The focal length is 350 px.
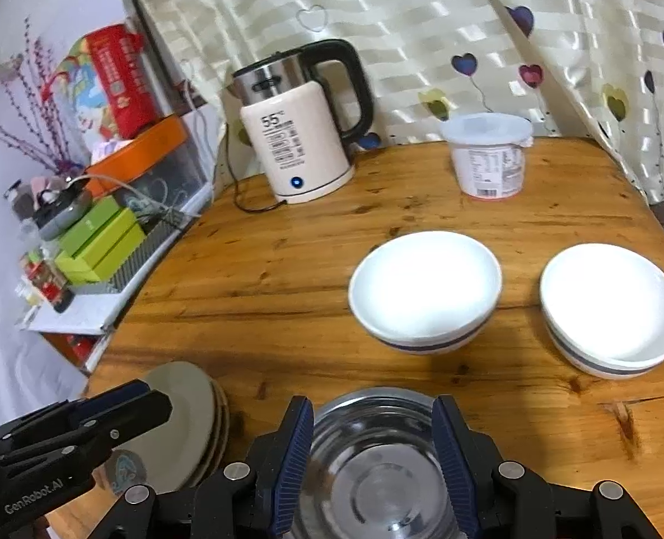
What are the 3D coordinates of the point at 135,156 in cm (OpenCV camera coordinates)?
(-43.1, -25.7, 63.9)

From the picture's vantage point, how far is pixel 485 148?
34.5 centimetres

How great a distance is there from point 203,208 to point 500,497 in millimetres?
835

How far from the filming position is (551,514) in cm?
4.7

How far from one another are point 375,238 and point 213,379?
24.0 cm

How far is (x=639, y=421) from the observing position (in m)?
0.149

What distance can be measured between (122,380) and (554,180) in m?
0.641

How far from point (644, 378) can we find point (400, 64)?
23.79 inches

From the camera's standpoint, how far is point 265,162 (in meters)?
0.527

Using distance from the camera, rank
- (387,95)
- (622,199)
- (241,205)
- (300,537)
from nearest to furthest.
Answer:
1. (300,537)
2. (622,199)
3. (387,95)
4. (241,205)

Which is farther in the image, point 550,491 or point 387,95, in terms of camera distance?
point 387,95

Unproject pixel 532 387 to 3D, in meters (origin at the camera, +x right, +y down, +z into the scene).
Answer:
(0.144, 0.083, 0.207)

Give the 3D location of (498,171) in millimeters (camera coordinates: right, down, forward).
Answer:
(191, -122, 361)

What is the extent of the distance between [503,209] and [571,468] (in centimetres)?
30.5

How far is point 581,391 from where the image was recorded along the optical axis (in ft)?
0.616

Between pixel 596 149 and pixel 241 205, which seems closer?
pixel 596 149

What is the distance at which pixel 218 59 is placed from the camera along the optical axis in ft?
1.885

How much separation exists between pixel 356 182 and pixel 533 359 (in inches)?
15.67

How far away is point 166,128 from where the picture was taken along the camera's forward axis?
2.302 ft

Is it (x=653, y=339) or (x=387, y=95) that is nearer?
(x=653, y=339)

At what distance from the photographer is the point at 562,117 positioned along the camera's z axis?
50.3 centimetres

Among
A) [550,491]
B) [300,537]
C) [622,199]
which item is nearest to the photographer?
[550,491]

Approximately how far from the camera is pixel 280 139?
1.593ft
